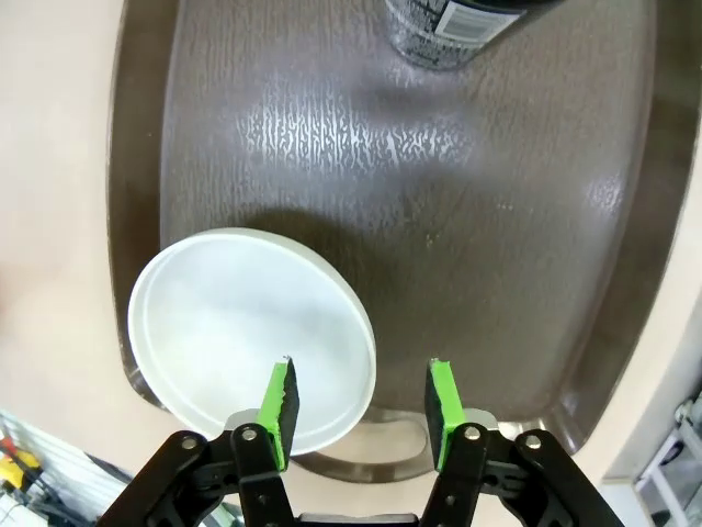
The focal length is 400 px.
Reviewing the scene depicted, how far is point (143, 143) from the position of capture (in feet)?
0.569

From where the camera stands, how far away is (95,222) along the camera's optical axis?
0.204 meters

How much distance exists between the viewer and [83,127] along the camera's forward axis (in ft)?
0.602

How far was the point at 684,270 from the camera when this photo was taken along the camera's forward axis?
18.8cm

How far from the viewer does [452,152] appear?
176 mm

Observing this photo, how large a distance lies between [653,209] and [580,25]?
0.101 meters

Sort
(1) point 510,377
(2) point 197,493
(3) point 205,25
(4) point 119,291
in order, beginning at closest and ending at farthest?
1. (2) point 197,493
2. (3) point 205,25
3. (4) point 119,291
4. (1) point 510,377

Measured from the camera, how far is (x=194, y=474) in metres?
0.087

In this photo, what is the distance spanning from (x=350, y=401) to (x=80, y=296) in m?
0.196

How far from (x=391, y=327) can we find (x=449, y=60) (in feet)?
0.443

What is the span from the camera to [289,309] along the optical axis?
184mm

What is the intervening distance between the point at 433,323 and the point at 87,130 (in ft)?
0.747

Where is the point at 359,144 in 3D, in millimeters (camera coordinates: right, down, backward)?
(1, -59, -177)

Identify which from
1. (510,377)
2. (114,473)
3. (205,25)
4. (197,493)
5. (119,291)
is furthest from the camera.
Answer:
(114,473)

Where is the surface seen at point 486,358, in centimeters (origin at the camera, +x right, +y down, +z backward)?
(7.4, 4.9, -21.5)

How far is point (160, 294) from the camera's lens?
0.167 m

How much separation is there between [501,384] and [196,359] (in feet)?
0.570

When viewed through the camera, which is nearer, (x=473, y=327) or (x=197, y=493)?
(x=197, y=493)

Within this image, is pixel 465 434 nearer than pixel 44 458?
Yes

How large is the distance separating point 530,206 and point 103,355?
288mm

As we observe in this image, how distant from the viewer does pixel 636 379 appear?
8.53 inches

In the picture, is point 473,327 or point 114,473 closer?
point 473,327

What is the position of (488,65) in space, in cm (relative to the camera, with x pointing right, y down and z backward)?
(6.1, -9.5, -15.9)
